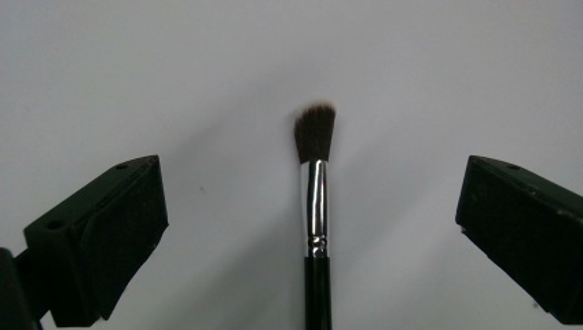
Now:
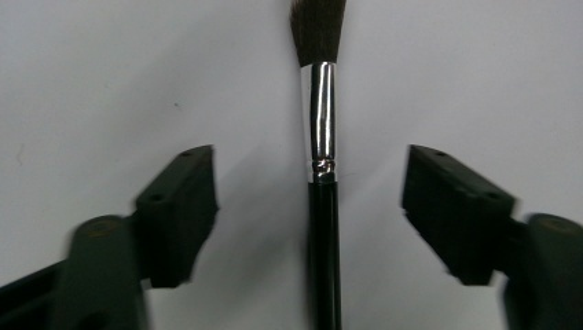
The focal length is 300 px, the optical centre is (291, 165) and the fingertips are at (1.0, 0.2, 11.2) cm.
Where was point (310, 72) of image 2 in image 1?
[307, 167]
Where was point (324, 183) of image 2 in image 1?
[318, 257]
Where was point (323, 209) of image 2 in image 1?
[316, 282]
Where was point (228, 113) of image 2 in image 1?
[241, 197]
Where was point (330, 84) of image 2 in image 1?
[323, 176]
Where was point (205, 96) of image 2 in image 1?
[224, 183]
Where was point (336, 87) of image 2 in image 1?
[328, 179]
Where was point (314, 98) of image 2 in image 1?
[310, 187]
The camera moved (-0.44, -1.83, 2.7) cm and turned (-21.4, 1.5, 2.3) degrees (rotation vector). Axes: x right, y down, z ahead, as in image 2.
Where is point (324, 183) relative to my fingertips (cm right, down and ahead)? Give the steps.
Match in image 1: (318, 257)
Lens distortion: small
With the camera's turn undone = (318, 257) rotated by (21.4, -1.5, -2.3) degrees = (310, 141)
Parallax in y = 141 - 183 = -42 px
Pixels from centre = 141 - 165 = -24 px
Depth = (focal length * move down - pixels from centre * move ahead) / parallax = (300 * (-1.83) - (-24) * 2.7) / (-42) = (-549 - (-64.8)) / (-42) = -484.2 / (-42) = 11.5 cm
Right of the camera = (x - centre x) * depth / focal length = (324 - 291) * 11.5 / 300 = 1.3 cm
Down from the camera = (y - centre y) * depth / focal length = (183 - 165) * 11.5 / 300 = 0.7 cm
From the fingertips = (right, down, depth) - fingertips = (1.3, 0.7, 11.5) - (1.0, 0.2, 11.2) = (0.3, 0.5, 0.3) cm
Between the fingers? yes
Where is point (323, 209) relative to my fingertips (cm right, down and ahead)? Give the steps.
Match in image 1: (316, 282)
Lens distortion: small
With the camera's turn undone = (316, 282) rotated by (21.4, -1.5, -2.3) degrees = (309, 164)
Parallax in y = 164 - 209 = -45 px
Pixels from centre = 164 - 165 = -1 px
Depth = (focal length * move down - pixels from centre * move ahead) / parallax = (300 * (-1.83) - (-1) * 2.7) / (-45) = (-549 - (-2.7)) / (-45) = -546.3 / (-45) = 12.1 cm
Right of the camera = (x - centre x) * depth / focal length = (323 - 291) * 12.1 / 300 = 1.3 cm
Down from the camera = (y - centre y) * depth / focal length = (209 - 165) * 12.1 / 300 = 1.8 cm
From the fingertips = (right, down, depth) - fingertips = (1.3, 1.8, 12.1) - (1.0, 0.2, 11.2) = (0.3, 1.6, 0.9) cm
Between the fingers? no
